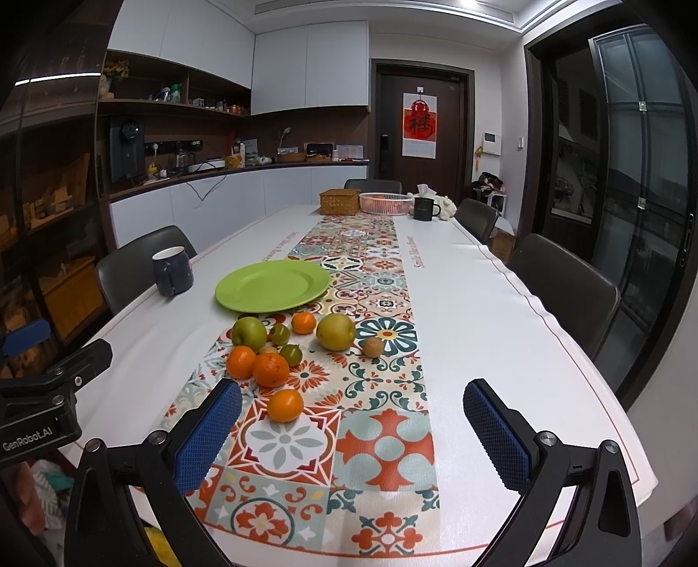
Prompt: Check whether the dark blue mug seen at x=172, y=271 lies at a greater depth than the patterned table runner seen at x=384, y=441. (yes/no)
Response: yes

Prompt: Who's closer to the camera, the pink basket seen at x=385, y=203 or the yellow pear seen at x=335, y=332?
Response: the yellow pear

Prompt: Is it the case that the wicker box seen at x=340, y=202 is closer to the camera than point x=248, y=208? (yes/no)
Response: yes

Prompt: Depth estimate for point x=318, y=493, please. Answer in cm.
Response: 18.0 cm

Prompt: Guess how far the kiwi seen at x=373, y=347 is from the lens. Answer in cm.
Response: 32.8 cm

